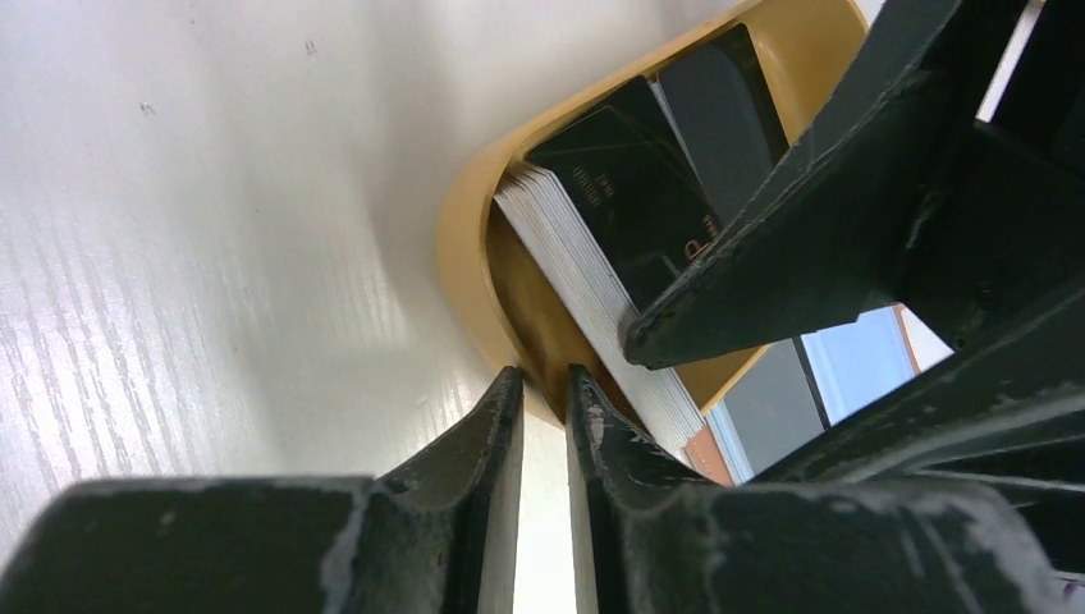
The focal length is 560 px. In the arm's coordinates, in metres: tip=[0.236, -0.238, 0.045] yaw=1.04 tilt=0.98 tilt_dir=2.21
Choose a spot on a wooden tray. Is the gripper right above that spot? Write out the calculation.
Wooden tray: at (463, 256)
Going straight down, the gripper lands at: (541, 377)
Error right in the image: about -0.018 m
Error up in the image: about 0.033 m
Image right, in the arm's axes = (cos(yaw), sin(yaw)) = (cos(1.04), sin(1.04)) = (0.506, 0.862)
Image up, in the arm's axes = (-sin(yaw), cos(yaw)) = (-0.862, 0.506)
Move = error right * image right + error up * image up = -0.018 * (0.506, 0.862) + 0.033 * (-0.862, 0.506) = (-0.038, 0.001) m
Goal = tip + move = (0.236, -0.238) + (-0.038, 0.001) = (0.198, -0.237) m
Distance to move = sqrt((-0.038)^2 + 0.001^2) = 0.038 m
Lined up (within 0.02 m)? 0.038 >= 0.02, so no
